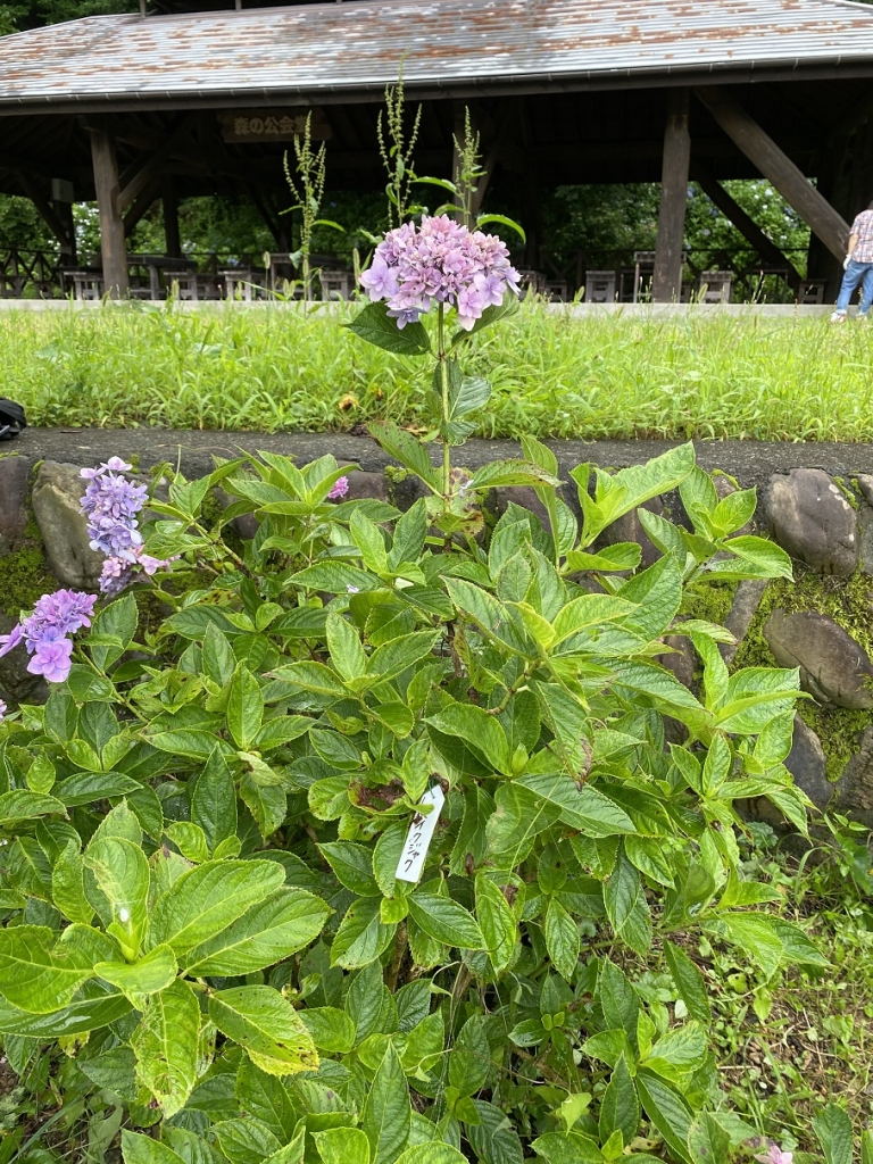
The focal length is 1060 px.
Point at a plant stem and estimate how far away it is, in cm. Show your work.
Pixel: (443, 397)
Edge pixels: (441, 304), (446, 501)
Apparent span = sqrt((446 - 441)^2 + (501 - 304)^2) = 197 px
True span ≈ 20.3 cm
Depth = focal length * true span / apparent span = 1060 * 20.3 / 197 = 109.2 cm
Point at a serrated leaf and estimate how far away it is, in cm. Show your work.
Pixel: (260, 934)
Edge pixels: (188, 972), (325, 904)
Apparent span = sqrt((325 - 188)^2 + (972 - 904)^2) = 153 px
True span ≈ 11.5 cm
Depth = focal length * true span / apparent span = 1060 * 11.5 / 153 = 79.7 cm
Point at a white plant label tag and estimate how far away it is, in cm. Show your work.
Pixel: (421, 837)
Edge pixels: (404, 880), (438, 784)
Apparent span = sqrt((438 - 404)^2 + (880 - 784)^2) = 102 px
True span ≈ 8.8 cm
Depth = focal length * true span / apparent span = 1060 * 8.8 / 102 = 91.5 cm
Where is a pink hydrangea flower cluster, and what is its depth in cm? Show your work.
Pixel: (439, 271)
Edge pixels: (364, 273), (517, 272)
Apparent span = sqrt((517 - 364)^2 + (273 - 272)^2) = 153 px
True span ≈ 14.8 cm
Depth = focal length * true span / apparent span = 1060 * 14.8 / 153 = 102.5 cm
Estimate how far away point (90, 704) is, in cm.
108.9
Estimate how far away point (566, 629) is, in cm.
88.9
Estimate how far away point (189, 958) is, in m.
0.762
